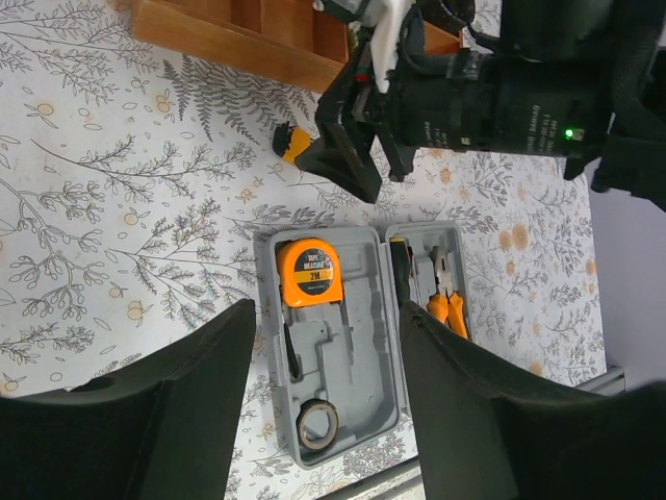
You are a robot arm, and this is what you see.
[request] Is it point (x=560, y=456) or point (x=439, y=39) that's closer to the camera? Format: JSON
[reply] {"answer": "point (x=560, y=456)"}
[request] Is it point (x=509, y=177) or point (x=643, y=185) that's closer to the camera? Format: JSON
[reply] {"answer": "point (x=643, y=185)"}
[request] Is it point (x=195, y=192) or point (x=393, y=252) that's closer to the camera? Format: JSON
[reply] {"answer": "point (x=195, y=192)"}
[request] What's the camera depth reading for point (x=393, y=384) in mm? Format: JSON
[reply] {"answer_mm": 404}
